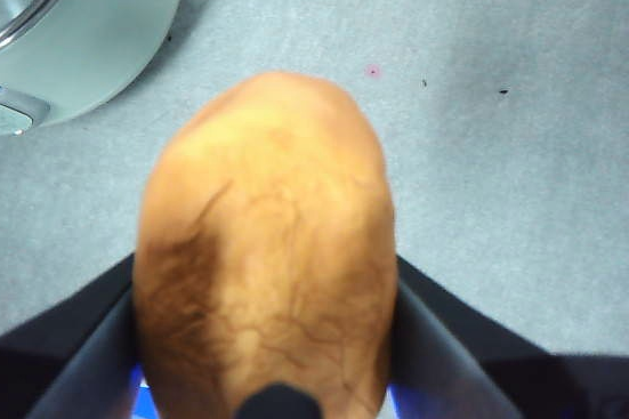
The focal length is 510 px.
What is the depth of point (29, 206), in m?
0.406
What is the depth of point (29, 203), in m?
0.407
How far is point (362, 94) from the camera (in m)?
0.378
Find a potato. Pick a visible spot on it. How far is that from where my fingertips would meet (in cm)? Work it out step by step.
Where the fingertips would meet: at (272, 253), depth ≈ 13.4 cm
Potato: at (265, 260), depth ≈ 8.3 cm
Forward = object depth - fingertip depth = 8.3 - 13.4 = -5.1 cm
Right of the fingertips ≈ -0.1 cm
Down from the fingertips ≈ -0.9 cm
Distance = √(forward² + right² + down²) = √((-5.1)² + (-0.1)² + (-0.9)²) = 5.2 cm
